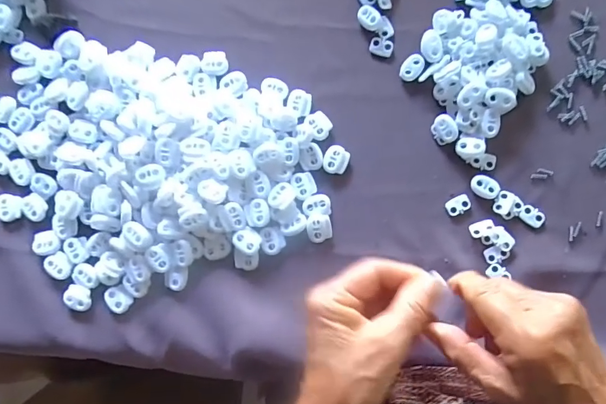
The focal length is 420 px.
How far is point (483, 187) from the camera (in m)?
0.327
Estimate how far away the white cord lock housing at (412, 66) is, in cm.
33.7
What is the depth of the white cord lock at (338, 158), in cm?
33.8
